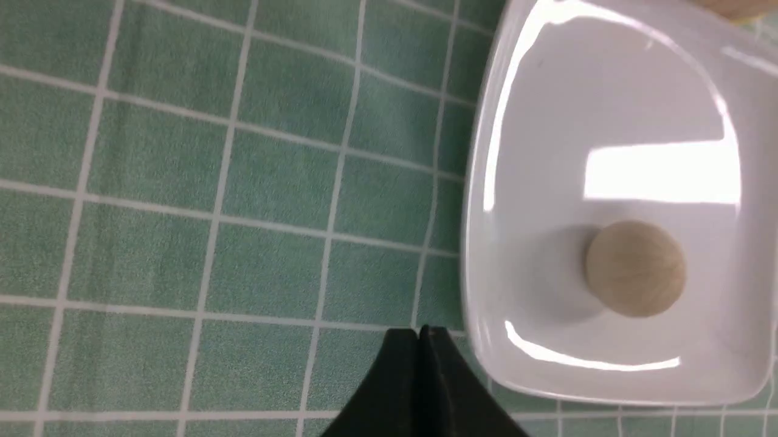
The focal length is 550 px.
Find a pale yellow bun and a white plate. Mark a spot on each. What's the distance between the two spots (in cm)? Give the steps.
Pale yellow bun: pixel (636, 263), depth ≈ 27.1 cm
White plate: pixel (628, 123), depth ≈ 31.1 cm
Gap across the image ≈ 7.7 cm
Depth gap = 31.1 − 27.1 = 4.0 cm
Straight-line distance = √(gap across the image² + depth gap²) = √(7.7² + 4.0²) = 8.7 cm
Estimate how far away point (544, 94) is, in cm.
28.5
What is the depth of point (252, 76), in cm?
22.8
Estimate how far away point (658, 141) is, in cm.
32.3
